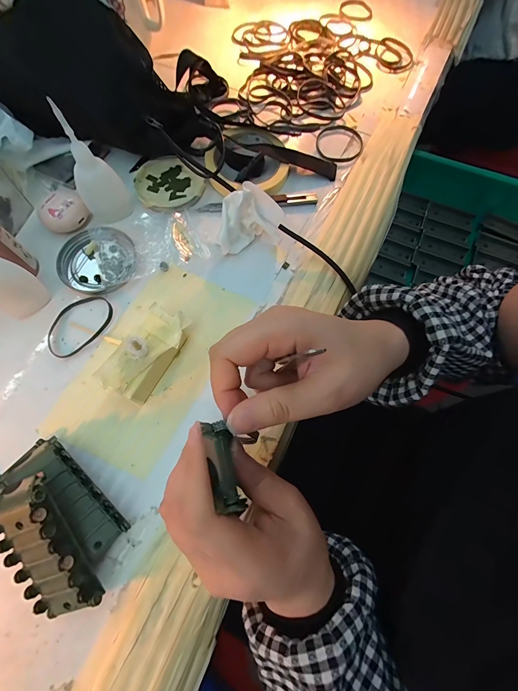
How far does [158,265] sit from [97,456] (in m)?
0.19

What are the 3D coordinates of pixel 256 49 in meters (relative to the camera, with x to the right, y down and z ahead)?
(-0.004, -0.447, 0.451)

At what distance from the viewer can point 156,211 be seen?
34.0 cm

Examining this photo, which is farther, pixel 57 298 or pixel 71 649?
pixel 57 298

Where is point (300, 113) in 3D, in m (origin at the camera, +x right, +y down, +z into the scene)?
(0.055, -0.312, 0.402)

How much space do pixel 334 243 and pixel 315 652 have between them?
0.33 metres

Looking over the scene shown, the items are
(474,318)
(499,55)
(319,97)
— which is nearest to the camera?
(474,318)

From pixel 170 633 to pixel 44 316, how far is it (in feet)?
0.96

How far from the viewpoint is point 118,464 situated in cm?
25.4

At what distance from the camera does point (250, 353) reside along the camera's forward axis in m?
0.17

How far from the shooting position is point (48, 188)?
1.147 feet

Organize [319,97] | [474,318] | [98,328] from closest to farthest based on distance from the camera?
[474,318] → [98,328] → [319,97]

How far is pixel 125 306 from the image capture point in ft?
1.00

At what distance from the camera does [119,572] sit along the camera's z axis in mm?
230

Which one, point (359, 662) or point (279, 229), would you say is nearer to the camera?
point (359, 662)

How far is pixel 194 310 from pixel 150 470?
15.3cm

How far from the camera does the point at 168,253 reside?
1.035 feet

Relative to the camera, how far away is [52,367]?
28.1cm

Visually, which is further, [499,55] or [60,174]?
[499,55]

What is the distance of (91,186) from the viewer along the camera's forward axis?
298mm

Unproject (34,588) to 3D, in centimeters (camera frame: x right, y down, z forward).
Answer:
(-15.6, 16.9, 20.7)

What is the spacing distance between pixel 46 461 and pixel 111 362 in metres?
0.09

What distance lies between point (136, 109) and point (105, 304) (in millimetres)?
209
